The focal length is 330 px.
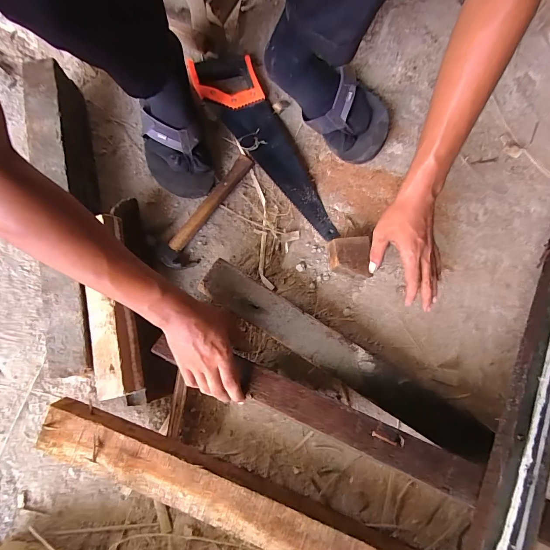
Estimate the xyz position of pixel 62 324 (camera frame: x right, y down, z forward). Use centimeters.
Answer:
(-30.8, 7.3, 47.8)

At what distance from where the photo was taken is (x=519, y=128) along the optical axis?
61.4 centimetres

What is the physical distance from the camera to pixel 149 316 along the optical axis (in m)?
0.421

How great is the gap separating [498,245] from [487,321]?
133 millimetres

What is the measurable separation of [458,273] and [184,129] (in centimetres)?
52.7

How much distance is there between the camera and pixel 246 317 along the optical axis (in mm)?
497

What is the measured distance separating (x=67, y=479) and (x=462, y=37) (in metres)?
0.815

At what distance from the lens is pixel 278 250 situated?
0.588 metres

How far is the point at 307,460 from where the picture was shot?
50.0 cm

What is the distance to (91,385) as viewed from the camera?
1.797 ft

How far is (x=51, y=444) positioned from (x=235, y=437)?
25.3 cm

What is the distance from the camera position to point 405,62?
0.631 m

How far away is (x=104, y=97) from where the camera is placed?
2.138 ft

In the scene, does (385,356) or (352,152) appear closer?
(385,356)

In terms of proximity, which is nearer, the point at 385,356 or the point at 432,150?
the point at 432,150

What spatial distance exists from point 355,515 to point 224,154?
25.06 inches

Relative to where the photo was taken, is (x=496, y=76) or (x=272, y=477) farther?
(x=272, y=477)

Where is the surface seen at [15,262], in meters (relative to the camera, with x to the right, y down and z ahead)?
(-0.454, -0.021, 0.576)

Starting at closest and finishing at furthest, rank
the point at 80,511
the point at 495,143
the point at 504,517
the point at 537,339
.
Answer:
the point at 504,517
the point at 537,339
the point at 80,511
the point at 495,143

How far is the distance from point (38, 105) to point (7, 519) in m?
0.655

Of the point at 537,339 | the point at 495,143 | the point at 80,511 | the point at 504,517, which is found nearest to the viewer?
the point at 504,517

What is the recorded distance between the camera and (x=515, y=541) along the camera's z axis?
35.0 centimetres

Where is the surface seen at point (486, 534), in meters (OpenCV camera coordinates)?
(0.225, 0.276, 0.351)
